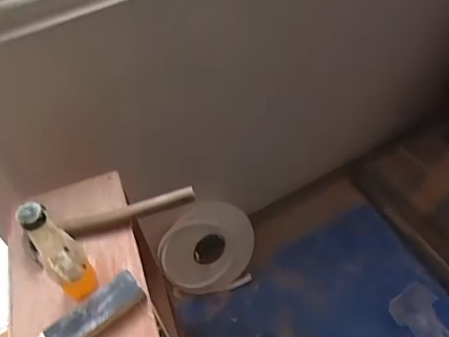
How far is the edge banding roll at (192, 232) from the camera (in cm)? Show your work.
Endpoints: (157, 248), (254, 248)
Actual size ≈ 32.5 cm
Apparent size = 254 − 157 = 97 px
Focal length ≈ 420 px
Depth = focal length × actual size ÷ apparent size = 420 × 32.5 ÷ 97 = 140.7 cm
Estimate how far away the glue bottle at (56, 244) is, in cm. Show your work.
Endpoints: (27, 201), (87, 296)
Actual size ≈ 15.3 cm
Apparent size = √((87 − 27)² + (296 − 201)²) = 112 px
Depth = focal length × actual size ÷ apparent size = 420 × 15.3 ÷ 112 = 57.4 cm
